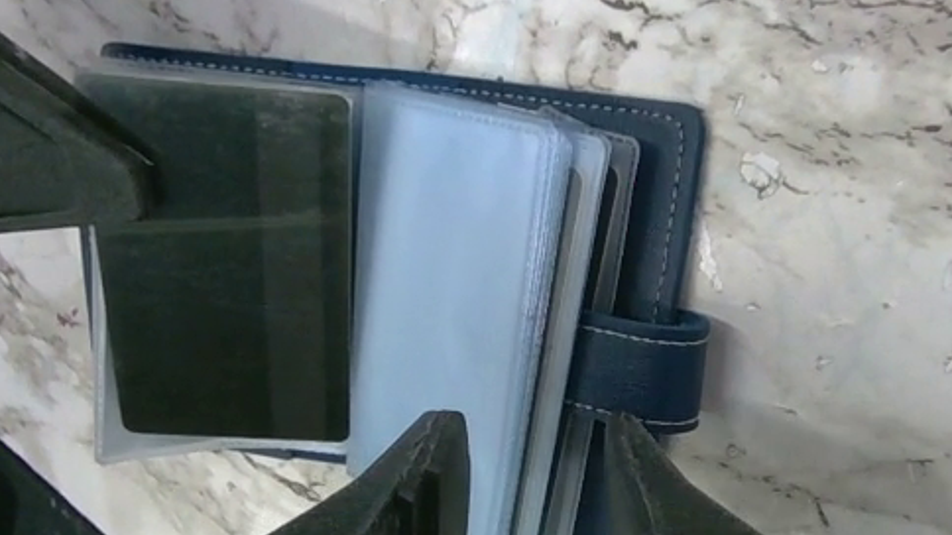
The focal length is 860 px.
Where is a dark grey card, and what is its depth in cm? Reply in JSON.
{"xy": [225, 274], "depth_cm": 18.4}
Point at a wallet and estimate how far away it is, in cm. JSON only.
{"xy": [602, 313], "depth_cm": 16.9}
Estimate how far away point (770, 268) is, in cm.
16.3
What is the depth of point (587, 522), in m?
0.189
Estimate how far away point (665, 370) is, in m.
0.164
